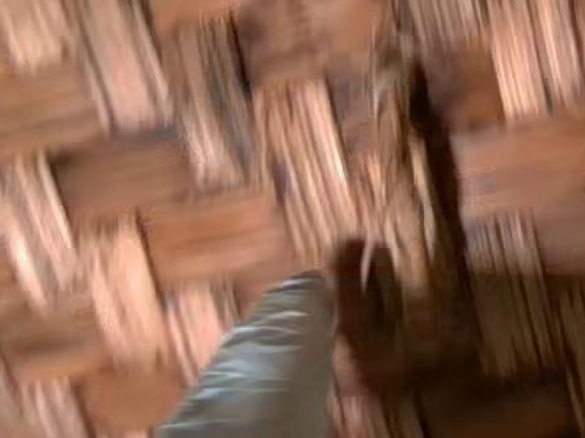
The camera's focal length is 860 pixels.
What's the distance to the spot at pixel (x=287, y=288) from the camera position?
Around 14.1 centimeters.

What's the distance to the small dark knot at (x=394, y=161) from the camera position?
Around 13.5 centimeters.

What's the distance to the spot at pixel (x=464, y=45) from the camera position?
Around 12.9 centimeters.

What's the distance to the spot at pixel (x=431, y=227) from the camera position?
Around 13.5 centimeters.

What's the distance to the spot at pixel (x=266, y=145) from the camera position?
Around 14.3 centimeters.

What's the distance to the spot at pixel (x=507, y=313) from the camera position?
Around 13.5 centimeters.

